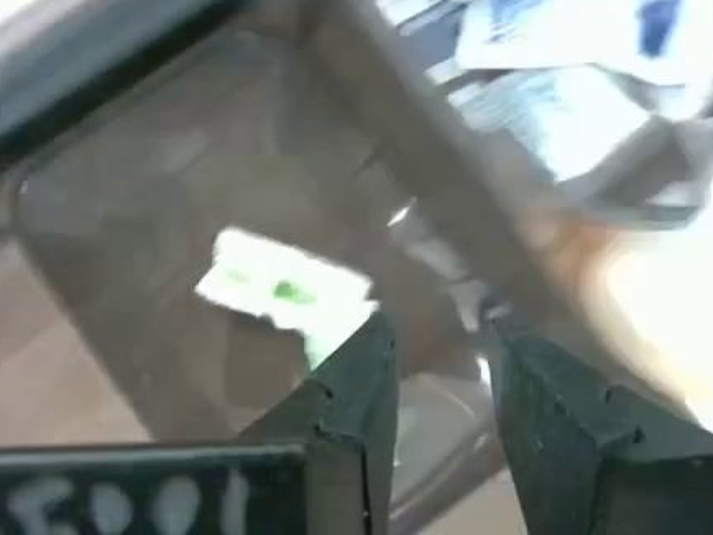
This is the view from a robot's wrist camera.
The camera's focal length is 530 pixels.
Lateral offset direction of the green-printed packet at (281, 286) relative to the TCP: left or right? Left
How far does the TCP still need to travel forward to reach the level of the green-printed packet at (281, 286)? 6.6cm
